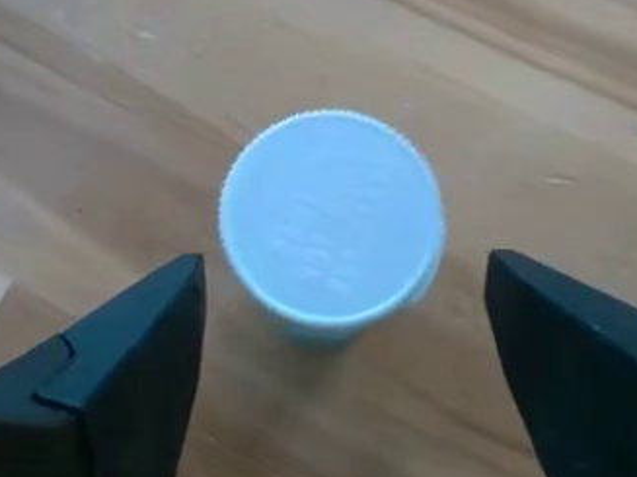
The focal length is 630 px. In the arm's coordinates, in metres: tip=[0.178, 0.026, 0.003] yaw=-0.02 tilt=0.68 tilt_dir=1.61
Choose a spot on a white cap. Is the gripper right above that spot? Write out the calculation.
White cap: pixel (330, 197)
Spot straight below the gripper: (360, 276)
Offset right in the image ≈ -0.005 m
Offset up in the image ≈ 0.003 m
Image right, in the arm's axes = (cos(yaw), sin(yaw)) = (cos(-0.02), sin(-0.02)) = (1.000, -0.020)
Image up, in the arm's axes = (-sin(yaw), cos(yaw)) = (0.020, 1.000)
Move = offset right · image right + offset up · image up = -0.005 · (1.000, -0.020) + 0.003 · (0.020, 1.000) = (-0.005, 0.003) m
Target = tip + move = (0.178, 0.026) + (-0.005, 0.003) = (0.173, 0.029) m
Length of the move = √((-0.005)² + 0.003²) = 0.006 m
Lined up (within 0.02 m)? 0.006 < 0.02, so yes
